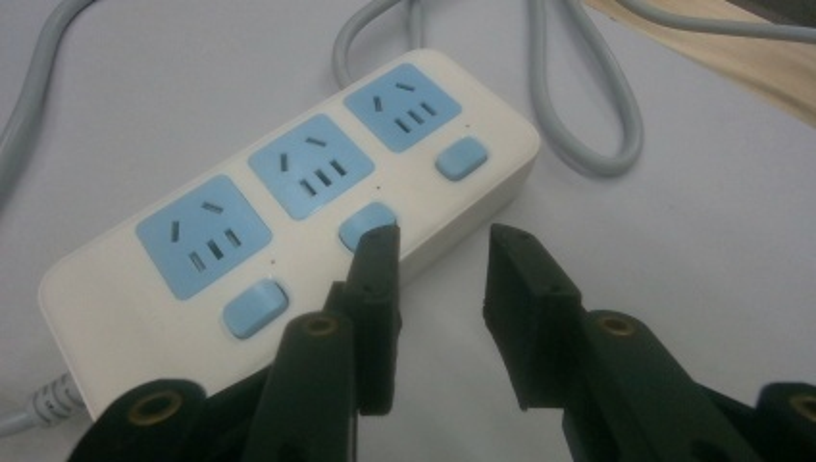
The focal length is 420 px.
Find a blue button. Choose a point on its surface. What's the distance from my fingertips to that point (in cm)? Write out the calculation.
Where the fingertips would meet: at (440, 255), depth ≈ 11.2 cm
Blue button: at (258, 305), depth ≈ 12.4 cm
Forward = object depth - fingertip depth = 12.4 - 11.2 = 1.2 cm
Right of the fingertips ≈ -5.3 cm
Down from the fingertips ≈ 1.5 cm
Straight-line distance = sqrt(forward^2 + right^2 + down^2) = sqrt(1.2^2 + (-5.3)^2 + 1.5^2) = 5.6 cm
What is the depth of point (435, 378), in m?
0.14
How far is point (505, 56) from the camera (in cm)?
21.2
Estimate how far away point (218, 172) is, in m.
0.15
